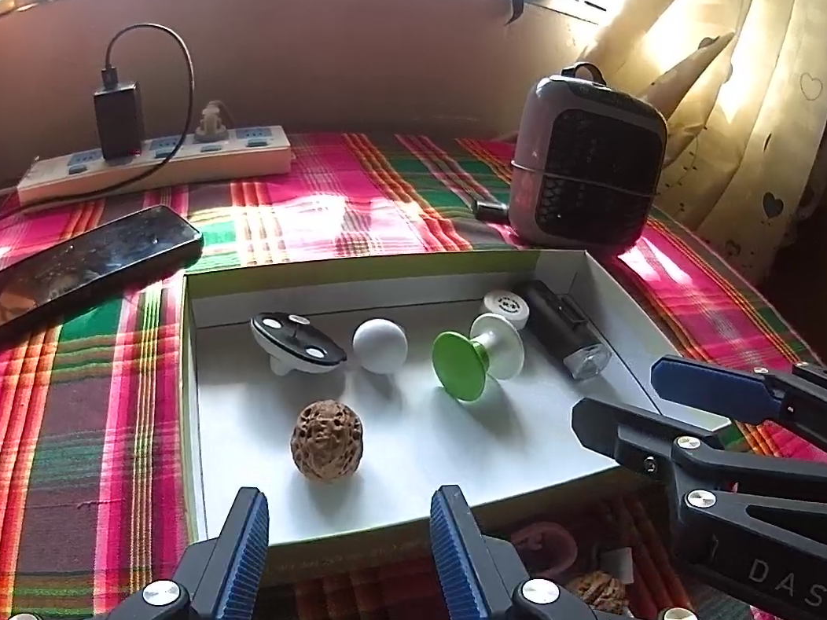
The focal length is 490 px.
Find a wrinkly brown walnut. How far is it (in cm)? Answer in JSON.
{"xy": [328, 439], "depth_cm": 17.4}
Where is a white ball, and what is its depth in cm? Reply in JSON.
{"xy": [380, 343], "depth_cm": 22.1}
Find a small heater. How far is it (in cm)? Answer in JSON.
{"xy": [589, 148], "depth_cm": 27.9}
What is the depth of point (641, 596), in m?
0.158
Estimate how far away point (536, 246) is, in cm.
34.0
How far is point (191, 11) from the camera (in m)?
0.404
